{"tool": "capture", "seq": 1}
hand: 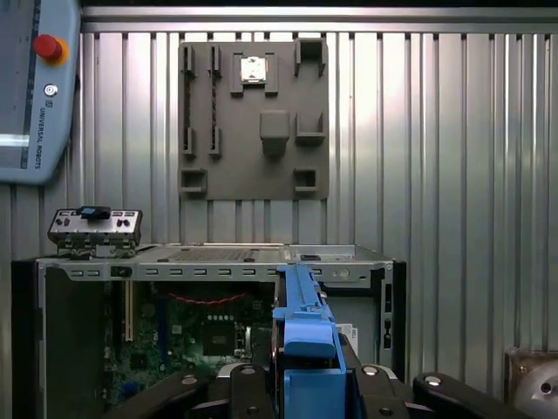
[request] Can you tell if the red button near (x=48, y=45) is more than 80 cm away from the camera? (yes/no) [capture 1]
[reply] no
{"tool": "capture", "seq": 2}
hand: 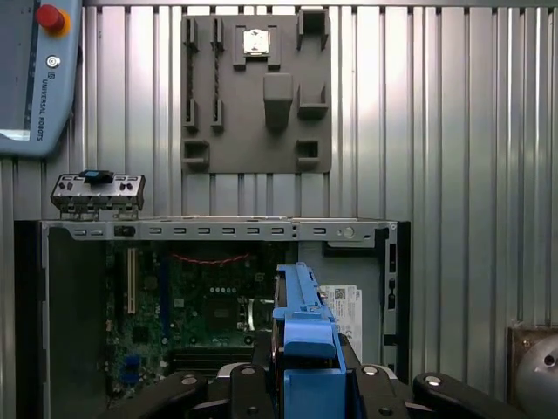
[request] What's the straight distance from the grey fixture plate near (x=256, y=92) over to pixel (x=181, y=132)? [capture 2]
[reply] about 11.7 cm
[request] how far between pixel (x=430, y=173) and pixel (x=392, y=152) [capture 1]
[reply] about 6.1 cm
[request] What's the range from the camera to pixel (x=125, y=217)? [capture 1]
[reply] about 35.6 cm
